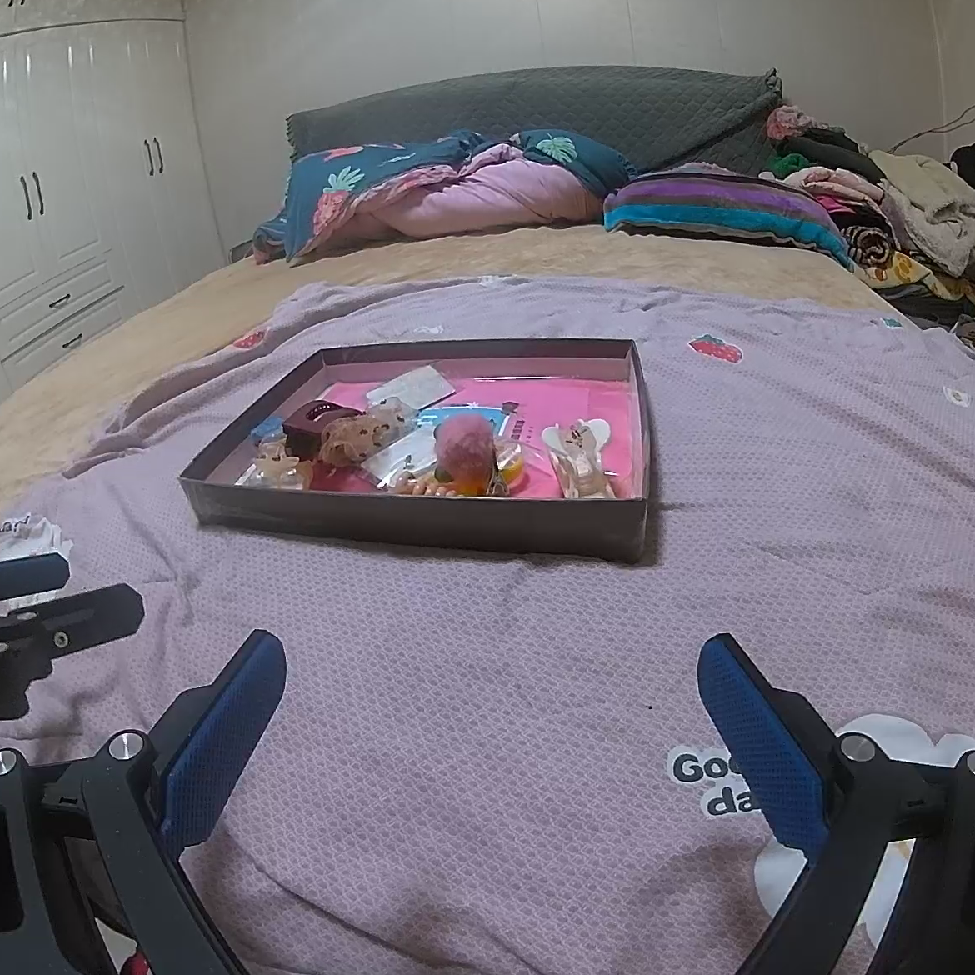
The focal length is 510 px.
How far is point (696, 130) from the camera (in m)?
1.489
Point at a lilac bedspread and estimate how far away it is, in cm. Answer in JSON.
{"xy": [470, 831], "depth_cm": 15.7}
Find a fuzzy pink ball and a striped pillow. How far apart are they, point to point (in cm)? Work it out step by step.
Fuzzy pink ball: at (465, 440), depth ≈ 28.2 cm
Striped pillow: at (692, 199), depth ≈ 99.7 cm
Difference in the image plane ≈ 83.3 cm
Depth difference = 99.7 − 28.2 = 71.5 cm
Distance = √(difference in the image plane² + depth difference²) = √(83.3² + 71.5²) = 109.8 cm
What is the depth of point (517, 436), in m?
0.362
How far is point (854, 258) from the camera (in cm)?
113.3
